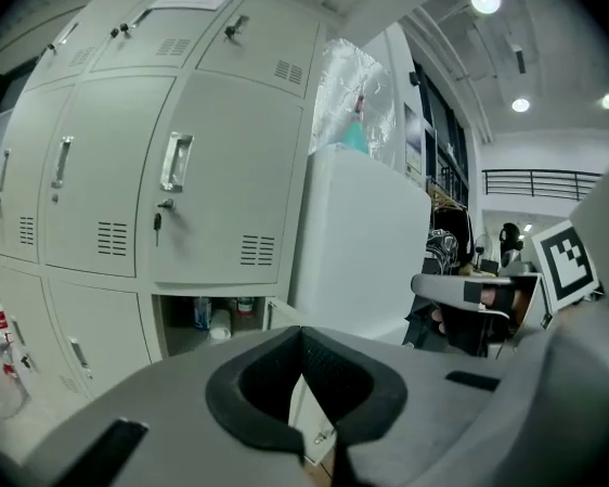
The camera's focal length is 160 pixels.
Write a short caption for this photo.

A gripper's wide-angle view of a bank of pale metal lockers in a bright indoor space with a railing in the background.

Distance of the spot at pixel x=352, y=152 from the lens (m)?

0.332

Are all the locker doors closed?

No, one is open.

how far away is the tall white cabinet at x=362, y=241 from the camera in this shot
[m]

0.380

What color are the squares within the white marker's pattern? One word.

Black

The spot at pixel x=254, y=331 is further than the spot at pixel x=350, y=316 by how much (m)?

0.099

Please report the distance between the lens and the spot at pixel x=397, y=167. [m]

1.150

